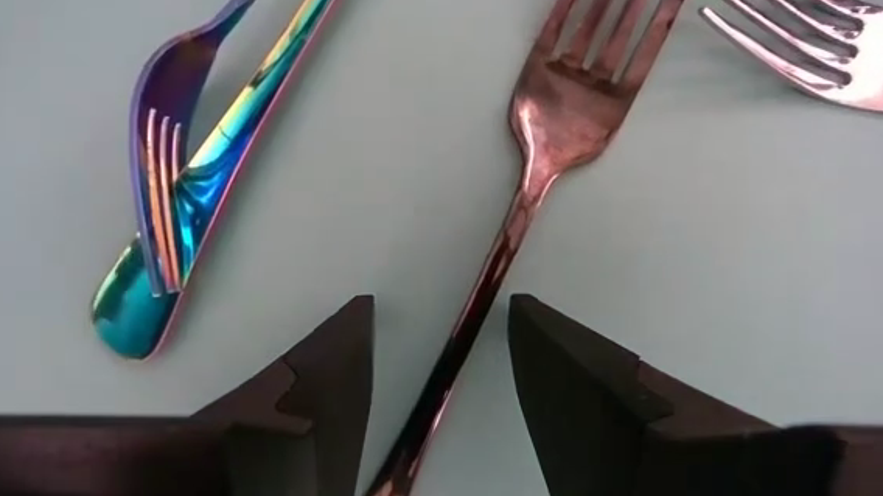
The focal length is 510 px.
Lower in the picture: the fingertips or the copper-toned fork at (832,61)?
The fingertips
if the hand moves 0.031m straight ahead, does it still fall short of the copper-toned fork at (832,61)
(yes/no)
No
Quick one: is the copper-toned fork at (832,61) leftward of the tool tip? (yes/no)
No
